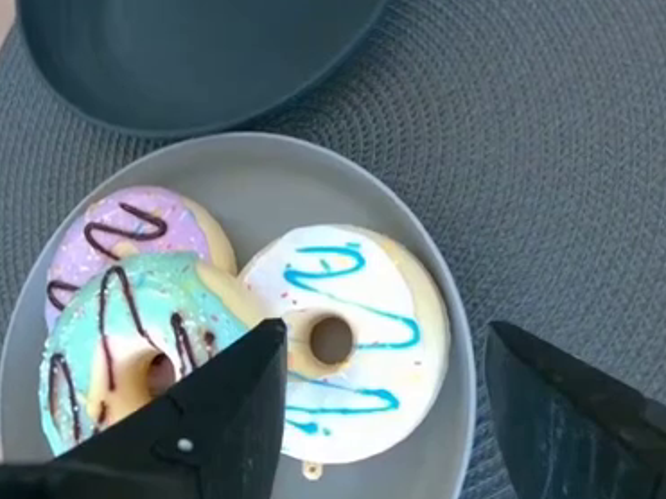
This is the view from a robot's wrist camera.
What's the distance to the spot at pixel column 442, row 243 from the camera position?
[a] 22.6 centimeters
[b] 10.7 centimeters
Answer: a
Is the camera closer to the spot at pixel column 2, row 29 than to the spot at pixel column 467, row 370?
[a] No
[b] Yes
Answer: a
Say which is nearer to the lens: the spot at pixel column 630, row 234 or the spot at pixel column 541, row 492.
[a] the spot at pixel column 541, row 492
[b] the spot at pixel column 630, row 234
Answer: a
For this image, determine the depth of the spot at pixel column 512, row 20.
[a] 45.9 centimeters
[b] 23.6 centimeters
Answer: b
